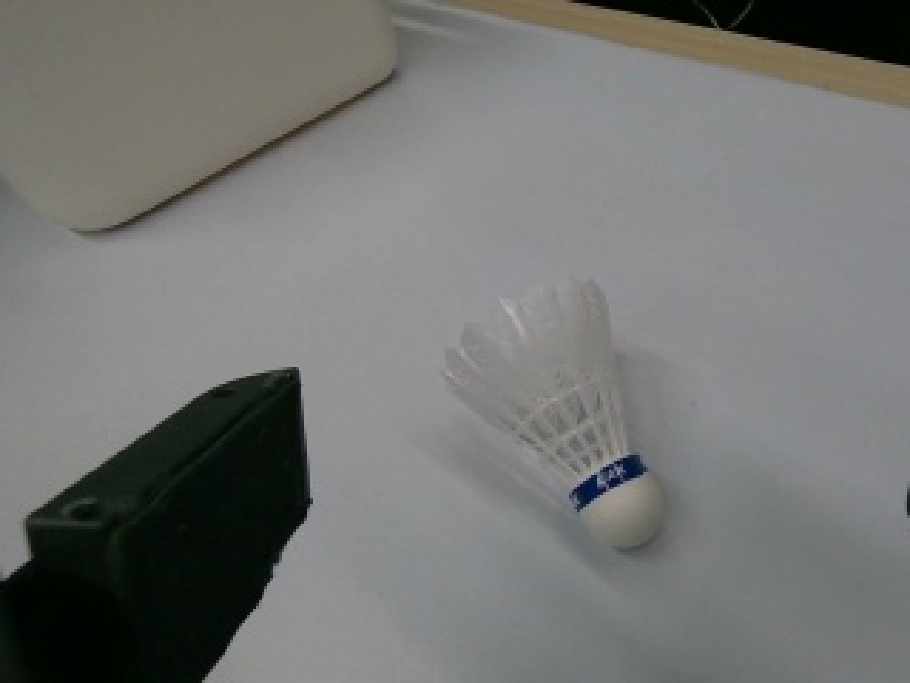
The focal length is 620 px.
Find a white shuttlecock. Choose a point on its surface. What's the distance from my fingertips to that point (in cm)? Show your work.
Where the fingertips would meet: at (594, 377), depth ≈ 11.2 cm
White shuttlecock: at (561, 396), depth ≈ 18.7 cm
Ahead = object depth - fingertip depth = 18.7 - 11.2 = 7.5 cm
Right of the fingertips ≈ -0.4 cm
Down from the fingertips ≈ 1.0 cm
Straight-line distance = sqrt(ahead^2 + right^2 + down^2) = sqrt(7.5^2 + (-0.4)^2 + 1.0^2) = 7.6 cm
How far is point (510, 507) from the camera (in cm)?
20.2
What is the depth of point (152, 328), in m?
0.286
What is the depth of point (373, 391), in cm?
24.4
